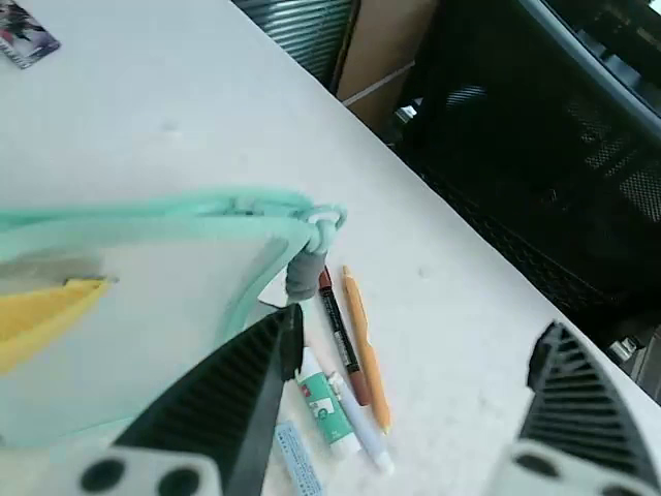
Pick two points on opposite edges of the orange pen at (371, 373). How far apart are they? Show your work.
True span ≈ 14.6 cm
Edges: (345, 266), (386, 432)
Span in the image = √((386 − 345)² + (432 − 266)²) = 171 px
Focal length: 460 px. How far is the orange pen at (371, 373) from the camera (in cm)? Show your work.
Distance from the camera = focal length × true span / span in the image = 460 × 14.6 / 171 = 39.3 cm
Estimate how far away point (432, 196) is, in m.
0.526
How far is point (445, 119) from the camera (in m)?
0.667
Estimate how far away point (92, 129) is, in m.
0.423
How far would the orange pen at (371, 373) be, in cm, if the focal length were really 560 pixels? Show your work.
Distance from the camera = focal length × true span / span in the image = 560 × 14.6 / 171 = 47.8 cm
